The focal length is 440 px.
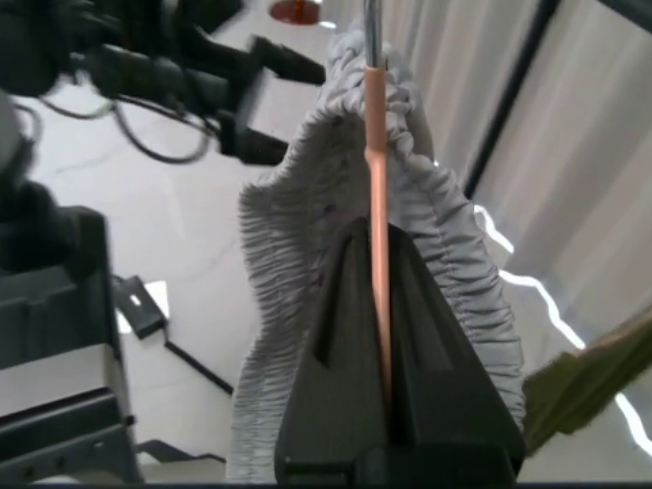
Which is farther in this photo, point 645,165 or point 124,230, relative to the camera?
point 124,230

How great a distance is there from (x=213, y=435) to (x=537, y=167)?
130.9 centimetres

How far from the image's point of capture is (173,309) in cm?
141.4

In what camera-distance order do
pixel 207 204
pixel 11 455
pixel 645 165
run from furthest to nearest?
1. pixel 207 204
2. pixel 645 165
3. pixel 11 455

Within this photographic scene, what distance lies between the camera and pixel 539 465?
47.19 inches

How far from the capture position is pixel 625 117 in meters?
1.127

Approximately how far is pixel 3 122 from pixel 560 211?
1.433m

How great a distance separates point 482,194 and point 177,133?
1.400 metres

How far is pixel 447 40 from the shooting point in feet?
5.637

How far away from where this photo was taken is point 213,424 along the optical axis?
1.185 meters

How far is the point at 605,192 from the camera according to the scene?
4.128 ft

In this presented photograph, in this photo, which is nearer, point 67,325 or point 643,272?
point 67,325

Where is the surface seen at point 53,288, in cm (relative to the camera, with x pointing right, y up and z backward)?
(-30.9, -5.0, -49.6)

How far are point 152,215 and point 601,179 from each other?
60.36 inches

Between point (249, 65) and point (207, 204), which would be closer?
point (249, 65)

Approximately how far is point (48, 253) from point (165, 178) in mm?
1412

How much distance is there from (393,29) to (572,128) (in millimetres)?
1099

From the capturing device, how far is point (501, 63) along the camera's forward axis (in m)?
1.472

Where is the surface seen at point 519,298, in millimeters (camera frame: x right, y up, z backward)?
(694, -192, -1556)

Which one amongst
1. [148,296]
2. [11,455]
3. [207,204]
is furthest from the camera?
[207,204]

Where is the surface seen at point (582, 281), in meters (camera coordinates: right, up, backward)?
(0.821, -0.120, -1.383)

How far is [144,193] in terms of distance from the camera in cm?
176.6

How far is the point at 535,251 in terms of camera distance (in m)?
1.521
